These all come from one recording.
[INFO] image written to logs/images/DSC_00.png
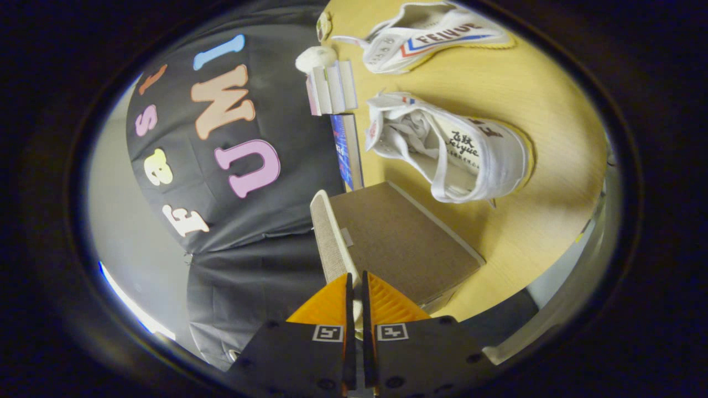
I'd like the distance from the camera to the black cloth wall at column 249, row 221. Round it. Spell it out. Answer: ninety-eight centimetres
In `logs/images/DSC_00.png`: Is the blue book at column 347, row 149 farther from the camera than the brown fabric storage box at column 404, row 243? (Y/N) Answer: Y
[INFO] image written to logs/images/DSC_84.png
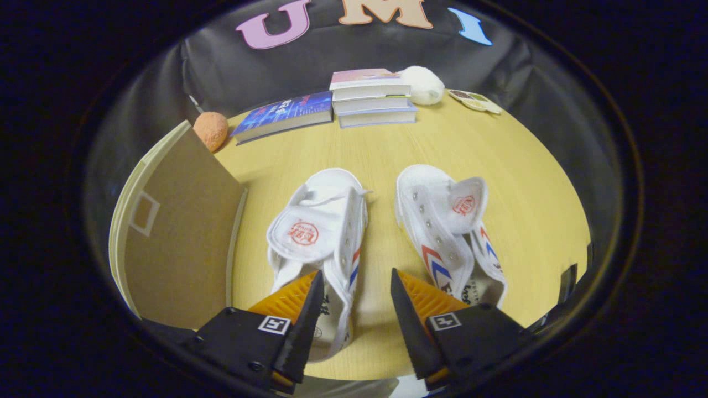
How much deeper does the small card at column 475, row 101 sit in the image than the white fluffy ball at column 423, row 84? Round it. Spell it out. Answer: nine centimetres
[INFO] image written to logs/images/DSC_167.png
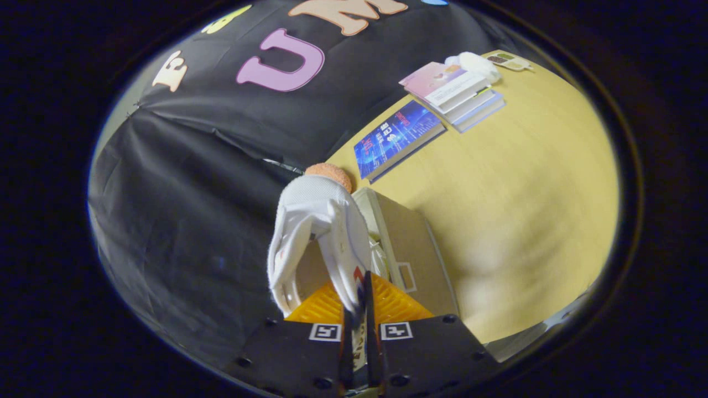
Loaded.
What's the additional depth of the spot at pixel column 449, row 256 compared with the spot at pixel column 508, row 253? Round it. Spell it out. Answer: eight centimetres
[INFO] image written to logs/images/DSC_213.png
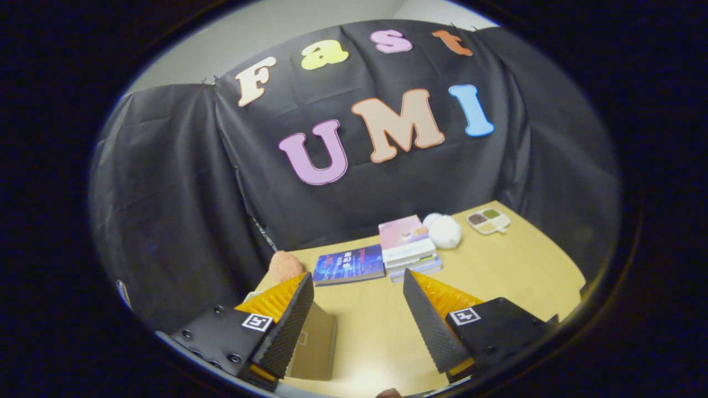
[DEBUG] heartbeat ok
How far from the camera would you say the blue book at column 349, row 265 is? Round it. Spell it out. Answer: sixty-three centimetres
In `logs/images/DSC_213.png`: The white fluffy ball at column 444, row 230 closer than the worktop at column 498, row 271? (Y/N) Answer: N
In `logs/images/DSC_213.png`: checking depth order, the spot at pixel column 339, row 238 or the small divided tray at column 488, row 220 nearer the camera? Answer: the small divided tray at column 488, row 220
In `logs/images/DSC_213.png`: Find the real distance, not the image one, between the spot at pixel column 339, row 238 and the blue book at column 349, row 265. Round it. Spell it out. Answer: thirty-eight centimetres
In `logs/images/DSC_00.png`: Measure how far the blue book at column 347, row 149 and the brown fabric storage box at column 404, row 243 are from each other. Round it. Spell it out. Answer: forty centimetres
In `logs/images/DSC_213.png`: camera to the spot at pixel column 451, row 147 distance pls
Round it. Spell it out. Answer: seventy-six centimetres
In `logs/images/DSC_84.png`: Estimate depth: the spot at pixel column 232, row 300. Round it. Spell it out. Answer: seventeen centimetres
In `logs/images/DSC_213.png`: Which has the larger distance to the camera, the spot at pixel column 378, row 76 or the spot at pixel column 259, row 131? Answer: the spot at pixel column 259, row 131
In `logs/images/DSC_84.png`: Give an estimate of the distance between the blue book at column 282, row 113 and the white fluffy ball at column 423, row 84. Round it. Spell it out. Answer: thirty-six centimetres
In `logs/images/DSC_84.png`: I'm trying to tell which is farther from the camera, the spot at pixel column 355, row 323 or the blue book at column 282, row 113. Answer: the blue book at column 282, row 113
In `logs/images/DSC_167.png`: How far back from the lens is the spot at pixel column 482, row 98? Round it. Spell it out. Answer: twenty-six centimetres
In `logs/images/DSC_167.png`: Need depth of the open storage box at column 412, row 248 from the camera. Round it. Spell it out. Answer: twenty-three centimetres
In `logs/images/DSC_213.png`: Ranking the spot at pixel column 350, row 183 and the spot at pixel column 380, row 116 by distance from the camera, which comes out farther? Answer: the spot at pixel column 350, row 183
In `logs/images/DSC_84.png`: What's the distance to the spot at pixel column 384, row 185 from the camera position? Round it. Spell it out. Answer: twenty-five centimetres
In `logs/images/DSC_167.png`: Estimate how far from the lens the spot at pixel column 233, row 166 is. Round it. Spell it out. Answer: sixty-six centimetres
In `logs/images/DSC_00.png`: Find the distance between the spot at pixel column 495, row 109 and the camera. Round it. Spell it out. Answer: ten centimetres
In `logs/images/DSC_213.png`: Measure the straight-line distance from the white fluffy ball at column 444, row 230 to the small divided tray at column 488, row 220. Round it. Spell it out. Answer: twenty-eight centimetres
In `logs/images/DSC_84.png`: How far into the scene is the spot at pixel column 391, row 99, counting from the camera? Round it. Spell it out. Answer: thirty-one centimetres
